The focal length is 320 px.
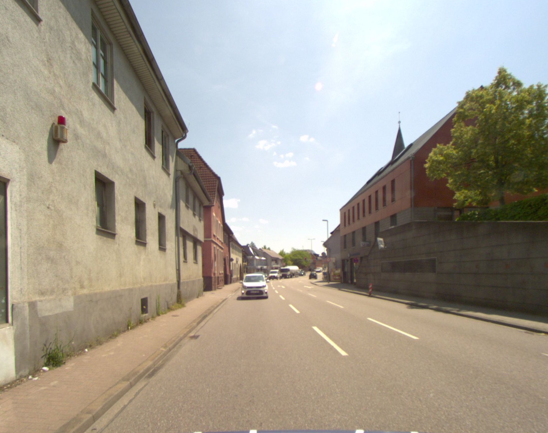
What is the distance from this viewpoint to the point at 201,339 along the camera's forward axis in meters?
7.47

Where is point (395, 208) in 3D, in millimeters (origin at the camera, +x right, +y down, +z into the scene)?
(9424, -431, 26095)

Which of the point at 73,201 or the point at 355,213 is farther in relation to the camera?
the point at 355,213

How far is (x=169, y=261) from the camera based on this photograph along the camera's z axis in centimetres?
1166

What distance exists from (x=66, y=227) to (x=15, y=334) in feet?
6.59

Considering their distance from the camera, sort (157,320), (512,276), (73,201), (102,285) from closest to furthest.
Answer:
(73,201) < (102,285) < (157,320) < (512,276)

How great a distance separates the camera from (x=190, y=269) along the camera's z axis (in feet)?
49.7

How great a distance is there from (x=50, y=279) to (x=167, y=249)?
6.92 meters

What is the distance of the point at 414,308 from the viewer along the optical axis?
13.8 meters

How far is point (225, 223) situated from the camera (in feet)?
111

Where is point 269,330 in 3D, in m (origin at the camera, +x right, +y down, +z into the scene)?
(-0.17, 3.32, 8.84)

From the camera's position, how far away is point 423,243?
17335 millimetres

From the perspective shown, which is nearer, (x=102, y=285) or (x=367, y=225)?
(x=102, y=285)

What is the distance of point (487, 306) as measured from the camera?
12.3 m

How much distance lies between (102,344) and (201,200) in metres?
13.0

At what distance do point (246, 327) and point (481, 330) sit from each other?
6686 mm

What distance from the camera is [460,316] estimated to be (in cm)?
1116

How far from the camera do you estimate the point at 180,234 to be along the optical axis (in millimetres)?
13549

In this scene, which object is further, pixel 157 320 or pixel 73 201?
pixel 157 320

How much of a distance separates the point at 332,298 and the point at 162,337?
44.7 feet

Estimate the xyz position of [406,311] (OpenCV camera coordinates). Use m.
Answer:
(5.65, 4.08, 13.39)

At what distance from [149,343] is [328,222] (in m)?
36.8

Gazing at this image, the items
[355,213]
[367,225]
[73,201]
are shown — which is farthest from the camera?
[355,213]
